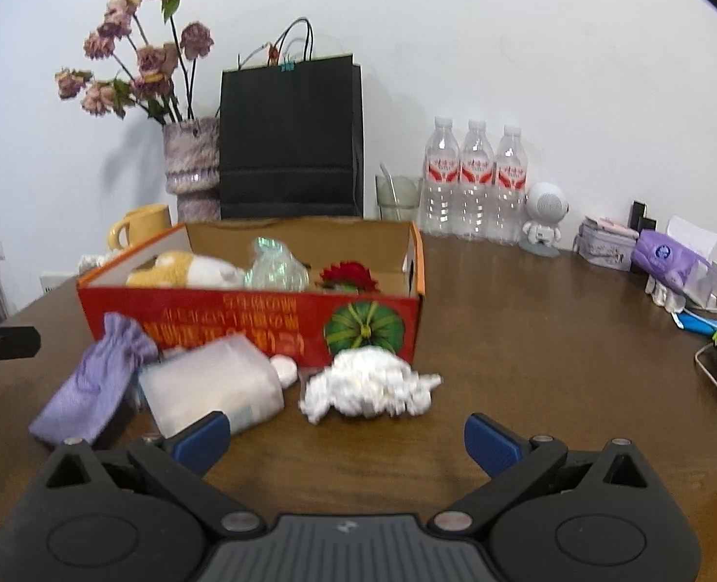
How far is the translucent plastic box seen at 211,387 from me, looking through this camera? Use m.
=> 0.205 m
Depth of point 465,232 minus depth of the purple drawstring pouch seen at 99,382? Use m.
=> 0.447 m
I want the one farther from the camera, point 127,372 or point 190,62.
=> point 190,62
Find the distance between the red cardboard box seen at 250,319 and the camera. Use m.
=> 0.269 m
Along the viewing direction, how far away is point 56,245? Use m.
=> 0.919 m
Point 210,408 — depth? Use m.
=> 0.194 m
